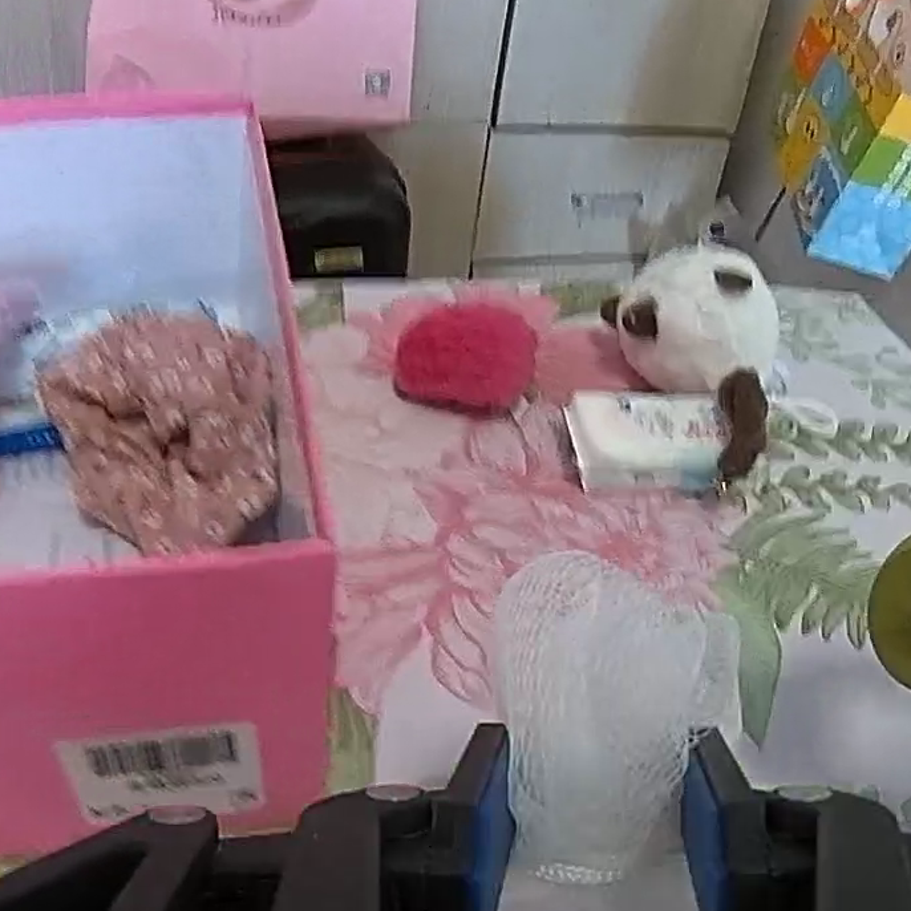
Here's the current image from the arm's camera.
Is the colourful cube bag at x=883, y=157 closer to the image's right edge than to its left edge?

yes

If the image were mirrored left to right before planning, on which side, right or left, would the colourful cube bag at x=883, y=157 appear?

left

